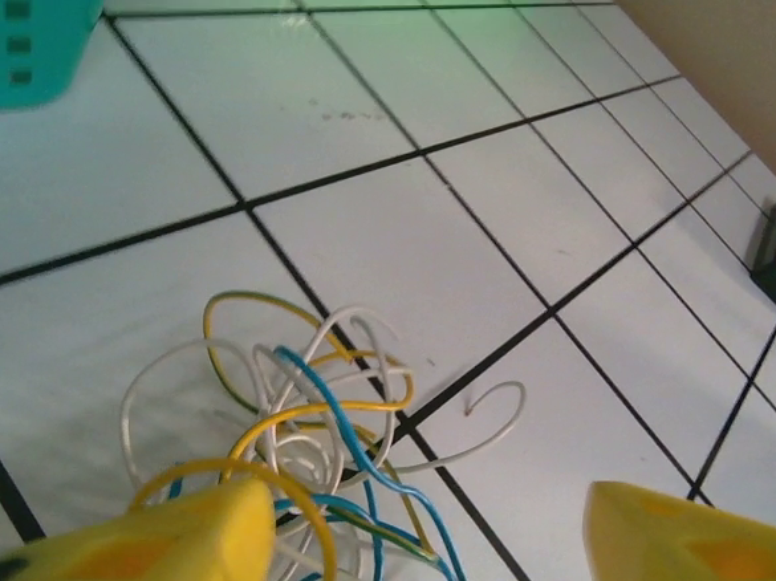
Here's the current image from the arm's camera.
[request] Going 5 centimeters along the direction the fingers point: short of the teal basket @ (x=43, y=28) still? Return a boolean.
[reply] true
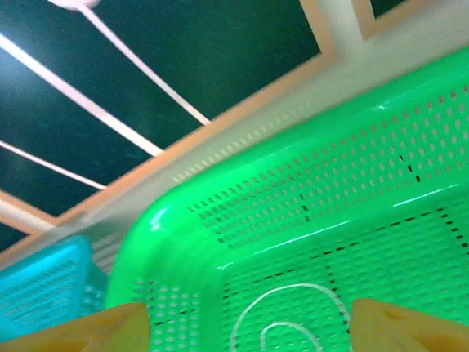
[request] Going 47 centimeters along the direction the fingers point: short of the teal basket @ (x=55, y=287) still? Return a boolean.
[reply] false
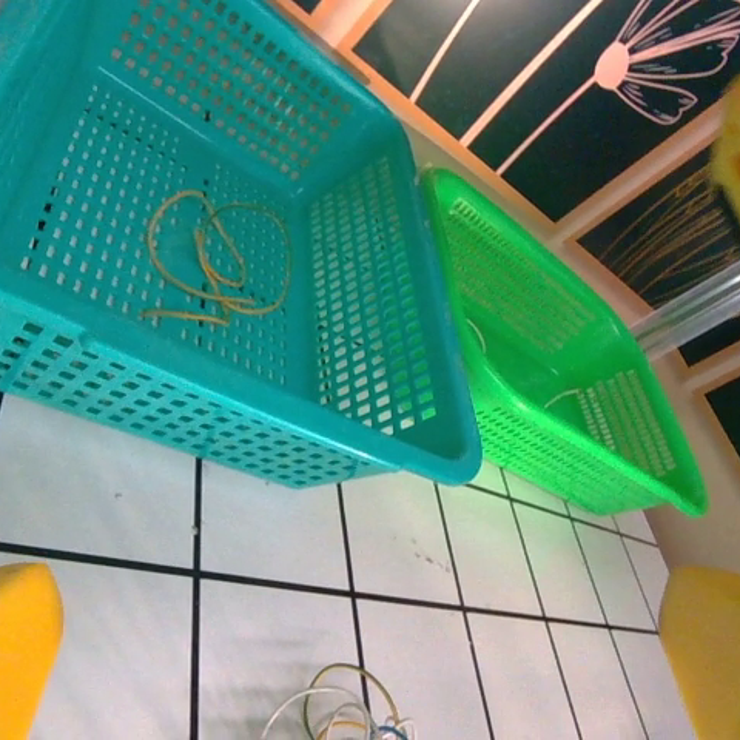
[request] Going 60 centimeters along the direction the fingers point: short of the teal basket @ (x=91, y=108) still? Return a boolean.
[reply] false
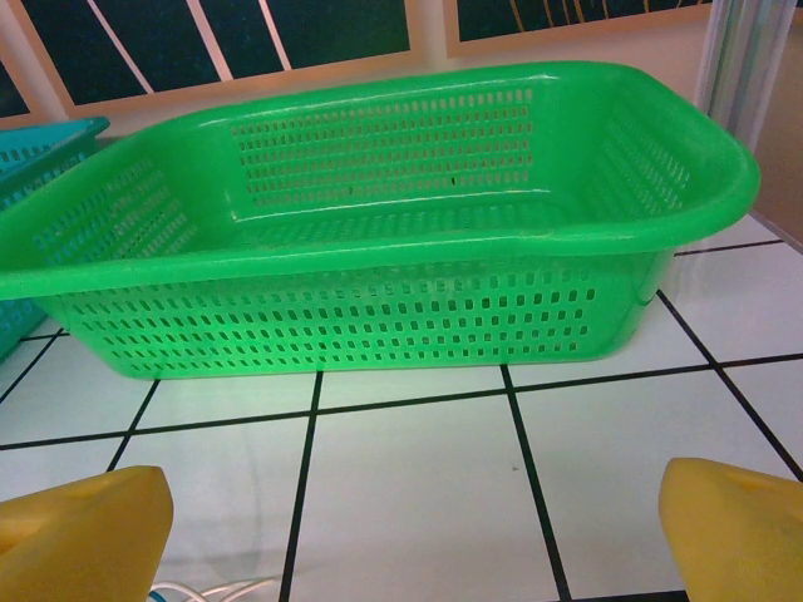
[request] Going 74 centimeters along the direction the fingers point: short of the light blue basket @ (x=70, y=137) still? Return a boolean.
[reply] false
